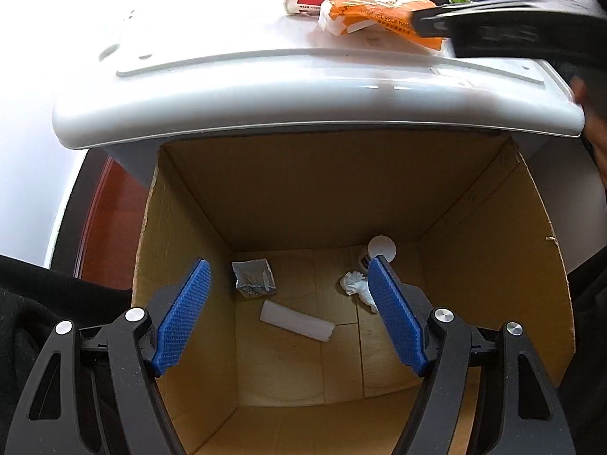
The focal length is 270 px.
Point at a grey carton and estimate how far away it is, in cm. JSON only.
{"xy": [253, 278], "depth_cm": 38.6}
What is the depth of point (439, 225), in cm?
39.5
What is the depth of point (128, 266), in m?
0.475
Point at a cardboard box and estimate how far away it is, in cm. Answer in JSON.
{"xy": [184, 243], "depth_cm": 25.3}
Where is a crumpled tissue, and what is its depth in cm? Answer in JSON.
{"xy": [356, 284], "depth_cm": 42.0}
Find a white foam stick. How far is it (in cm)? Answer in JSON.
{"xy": [297, 322], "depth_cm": 40.6}
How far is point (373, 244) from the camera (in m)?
0.398
